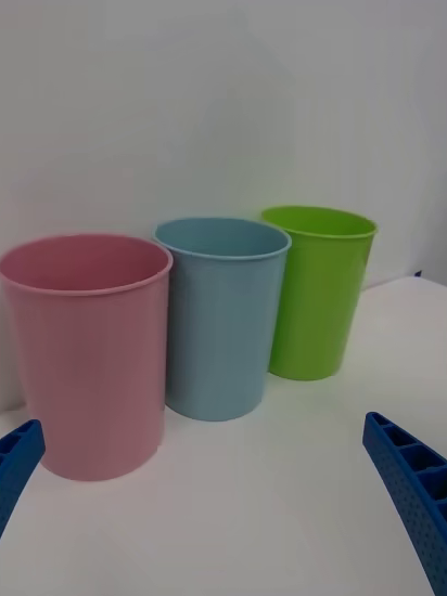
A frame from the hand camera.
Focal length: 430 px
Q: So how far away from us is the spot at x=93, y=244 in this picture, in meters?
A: ~0.481 meters
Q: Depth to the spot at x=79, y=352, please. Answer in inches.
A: ~14.6 inches
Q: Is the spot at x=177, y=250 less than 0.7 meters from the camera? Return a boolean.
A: true
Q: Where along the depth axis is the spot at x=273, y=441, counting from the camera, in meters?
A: ~0.519 meters
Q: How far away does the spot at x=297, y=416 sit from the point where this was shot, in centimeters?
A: ~56.4 centimeters
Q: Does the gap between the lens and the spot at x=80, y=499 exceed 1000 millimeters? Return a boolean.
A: false
